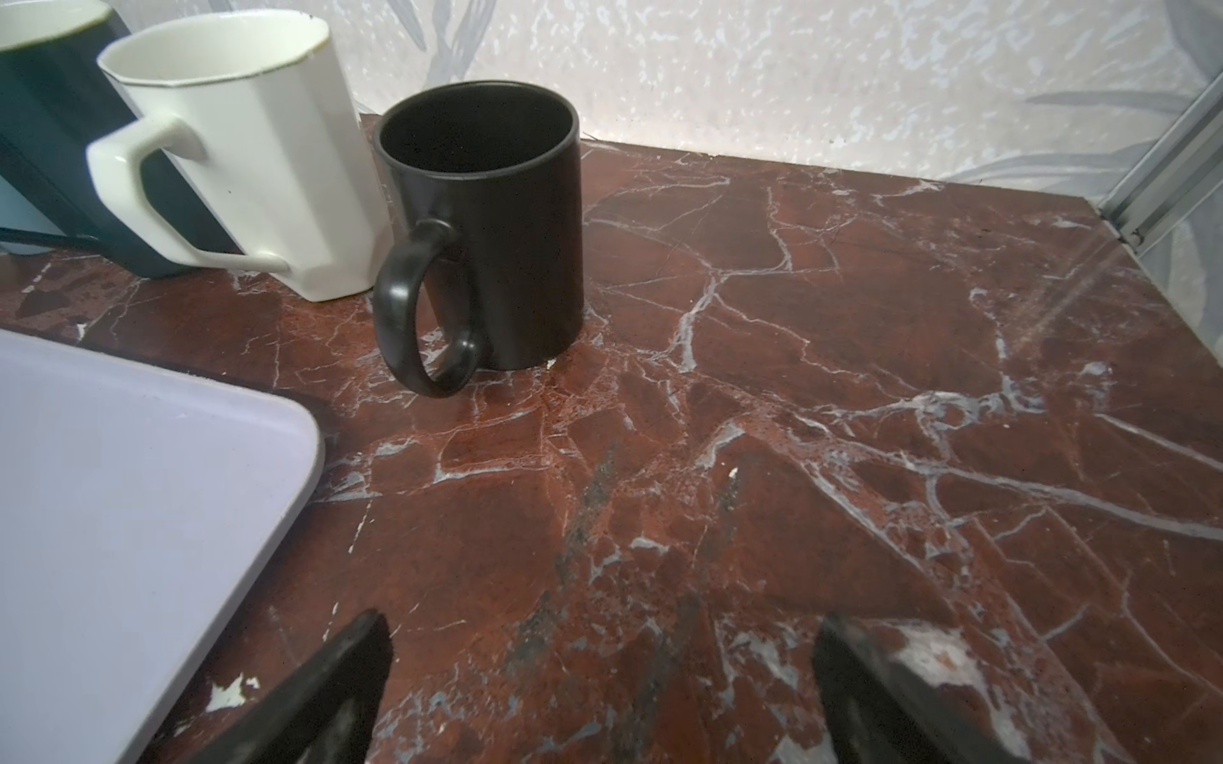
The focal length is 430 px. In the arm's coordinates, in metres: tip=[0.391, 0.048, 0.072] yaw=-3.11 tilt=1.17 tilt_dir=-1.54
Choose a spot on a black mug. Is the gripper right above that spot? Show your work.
Black mug: at (478, 144)
Going straight down, the gripper lands at: (591, 681)
Error right in the image: about -0.054 m
Error up in the image: about 0.192 m
Image right, in the arm's axes = (cos(yaw), sin(yaw)) = (cos(-3.11), sin(-3.11)) = (-1.000, -0.032)
Image up, in the arm's axes = (-sin(yaw), cos(yaw)) = (0.032, -1.000)
Move = error right * image right + error up * image up = -0.054 * (-1.000, -0.032) + 0.192 * (0.032, -1.000) = (0.060, -0.190) m
Goal = tip + move = (0.391, 0.048) + (0.060, -0.190) = (0.451, -0.142) m
Length of the move = sqrt(0.060^2 + (-0.190)^2) = 0.199 m
Lined up (within 0.02 m)? 0.199 >= 0.02, so no
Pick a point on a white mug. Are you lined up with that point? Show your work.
White mug: at (231, 86)
Going straight down, the gripper lands at: (591, 681)
Error right in the image: about -0.135 m
Error up in the image: about 0.162 m
Image right, in the arm's axes = (cos(yaw), sin(yaw)) = (cos(-3.11), sin(-3.11)) = (-1.000, -0.032)
Image up, in the arm's axes = (-sin(yaw), cos(yaw)) = (0.032, -1.000)
Move = error right * image right + error up * image up = -0.135 * (-1.000, -0.032) + 0.162 * (0.032, -1.000) = (0.140, -0.158) m
Goal = tip + move = (0.391, 0.048) + (0.140, -0.158) = (0.531, -0.110) m
Length of the move = sqrt(0.140^2 + (-0.158)^2) = 0.211 m
Lined up (within 0.02 m)? 0.211 >= 0.02, so no
